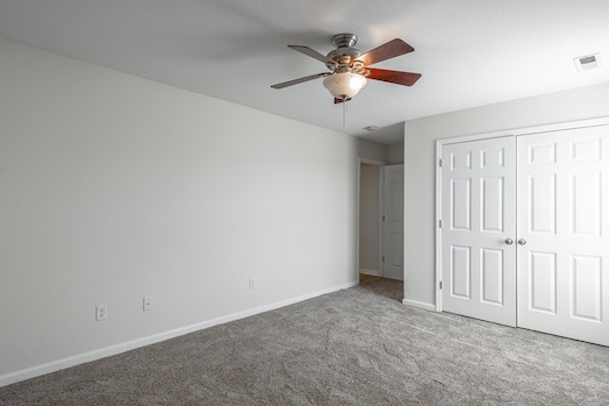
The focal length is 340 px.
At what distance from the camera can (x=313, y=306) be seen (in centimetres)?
429

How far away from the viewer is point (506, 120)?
12.4ft

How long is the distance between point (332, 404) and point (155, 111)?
2788 millimetres

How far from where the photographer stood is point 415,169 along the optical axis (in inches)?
176

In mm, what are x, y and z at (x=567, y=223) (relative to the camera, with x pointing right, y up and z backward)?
(2533, -202, -3448)

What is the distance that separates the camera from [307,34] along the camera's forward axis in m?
2.28

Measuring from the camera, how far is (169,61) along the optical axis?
2672 mm

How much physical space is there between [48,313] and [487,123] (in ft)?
14.8

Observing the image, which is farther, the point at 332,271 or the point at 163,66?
the point at 332,271

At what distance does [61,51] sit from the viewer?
2.47 m

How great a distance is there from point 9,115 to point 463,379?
12.3 feet

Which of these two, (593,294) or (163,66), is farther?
(593,294)

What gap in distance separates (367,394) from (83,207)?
253cm

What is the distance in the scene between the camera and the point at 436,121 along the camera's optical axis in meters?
4.26

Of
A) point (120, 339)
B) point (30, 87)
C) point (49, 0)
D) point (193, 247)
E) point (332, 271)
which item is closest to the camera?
point (49, 0)

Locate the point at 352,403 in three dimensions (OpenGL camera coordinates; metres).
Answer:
(0.30, -1.26, -2.18)

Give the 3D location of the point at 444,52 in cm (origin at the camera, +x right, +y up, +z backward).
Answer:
(103, 111, -259)

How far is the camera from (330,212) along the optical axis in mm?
5092

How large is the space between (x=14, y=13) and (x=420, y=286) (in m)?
4.59

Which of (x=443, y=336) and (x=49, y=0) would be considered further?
(x=443, y=336)

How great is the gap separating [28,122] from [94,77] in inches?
24.7

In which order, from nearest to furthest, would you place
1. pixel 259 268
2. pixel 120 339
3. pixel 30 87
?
pixel 30 87, pixel 120 339, pixel 259 268

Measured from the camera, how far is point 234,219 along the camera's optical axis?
3764 mm
